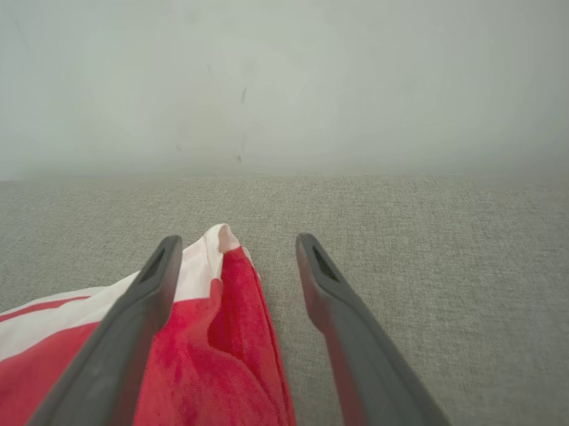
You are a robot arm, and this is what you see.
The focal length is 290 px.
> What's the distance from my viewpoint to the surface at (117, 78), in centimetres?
Roughly 32.1 centimetres.
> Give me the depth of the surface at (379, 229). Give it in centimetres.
Depth: 21.6 centimetres.
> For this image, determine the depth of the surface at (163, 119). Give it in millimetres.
358 millimetres or so.
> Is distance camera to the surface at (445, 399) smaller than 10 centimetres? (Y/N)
N
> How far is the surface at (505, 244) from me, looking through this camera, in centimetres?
It's 20.1 centimetres away.
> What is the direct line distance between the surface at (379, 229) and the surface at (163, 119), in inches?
It comes to 11.6 inches.
